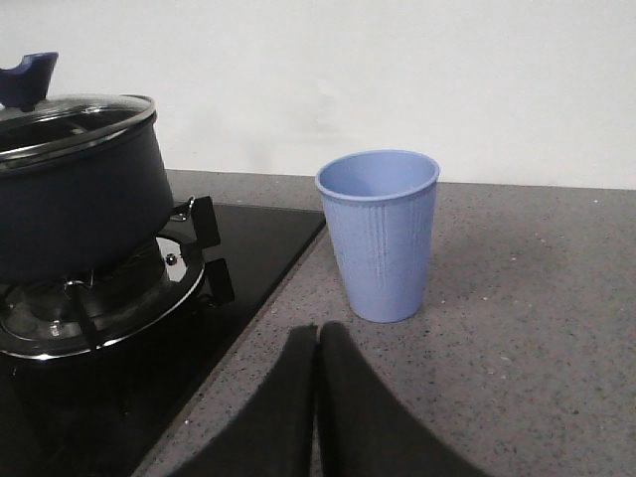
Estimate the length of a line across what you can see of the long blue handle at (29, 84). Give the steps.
Physical size ≈ 3.8 cm
Opposite edges: (29, 55), (29, 108)
Apparent size = 108 − 55 = 53 px
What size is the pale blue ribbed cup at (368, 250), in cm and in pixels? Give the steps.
Physical size ≈ 12.1 cm
Opposite edges: (361, 316), (380, 150)
Apparent size = √((380 − 361)² + (316 − 150)²) = 167 px
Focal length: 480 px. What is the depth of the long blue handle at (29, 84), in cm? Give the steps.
Depth = focal length × physical size / apparent size = 480 × 3.8 / 53 = 34.4 cm
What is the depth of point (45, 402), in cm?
31.5
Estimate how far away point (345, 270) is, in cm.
33.8
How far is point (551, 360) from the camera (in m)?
0.302
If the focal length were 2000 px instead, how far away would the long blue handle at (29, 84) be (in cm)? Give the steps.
Depth = focal length × physical size / apparent size = 2000 × 3.8 / 53 = 143.4 cm
